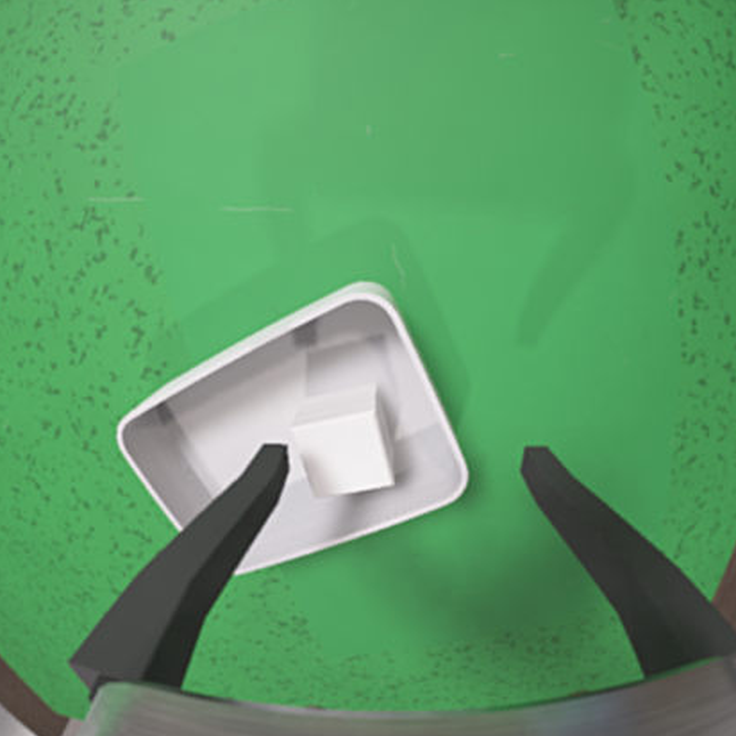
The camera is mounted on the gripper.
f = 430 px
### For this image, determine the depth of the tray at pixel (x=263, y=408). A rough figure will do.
about 18 centimeters

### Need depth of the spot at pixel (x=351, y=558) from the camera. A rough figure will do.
about 21 centimeters

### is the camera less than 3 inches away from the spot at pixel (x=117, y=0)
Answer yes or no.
no

